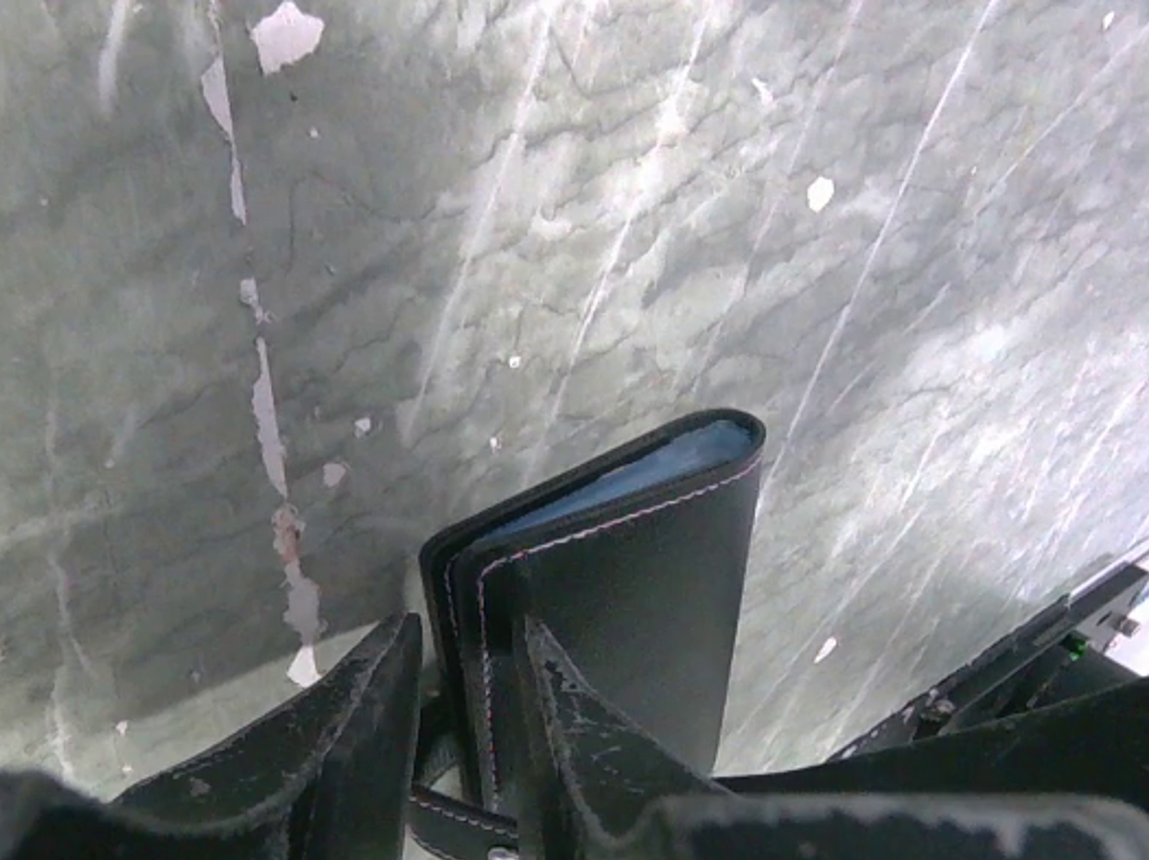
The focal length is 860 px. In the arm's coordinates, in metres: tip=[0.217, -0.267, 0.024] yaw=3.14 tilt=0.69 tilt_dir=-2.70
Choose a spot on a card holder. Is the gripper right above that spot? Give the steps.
Card holder: at (624, 552)
Where the gripper would land: (506, 639)
Offset right in the image ~ 0.026 m
Offset up in the image ~ 0.008 m
Image right, in the arm's axes = (cos(yaw), sin(yaw)) = (cos(3.14), sin(3.14)) = (-1.000, 0.002)
Image up, in the arm's axes = (-sin(yaw), cos(yaw)) = (-0.002, -1.000)
Move = offset right * image right + offset up * image up = 0.026 * (-1.000, 0.002) + 0.008 * (-0.002, -1.000) = (-0.026, -0.008) m
New position = tip + move = (0.217, -0.267) + (-0.026, -0.008) = (0.191, -0.275) m
Length of the move = sqrt((-0.026)**2 + (-0.008)**2) = 0.027 m
Lined up (within 0.02 m)? 0.027 >= 0.02, so no
